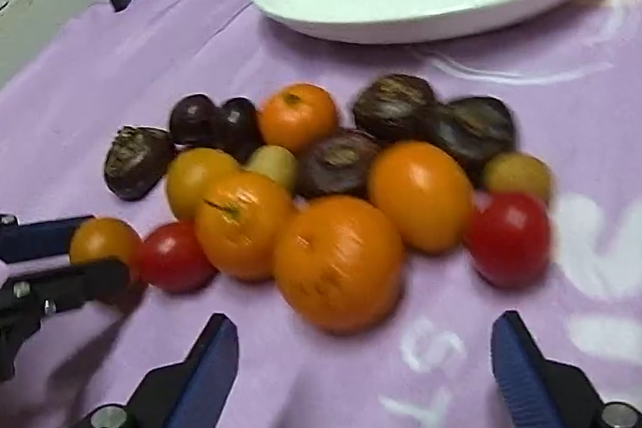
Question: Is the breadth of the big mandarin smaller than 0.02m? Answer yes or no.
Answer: No

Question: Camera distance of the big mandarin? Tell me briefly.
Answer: It's about 0.147m away.

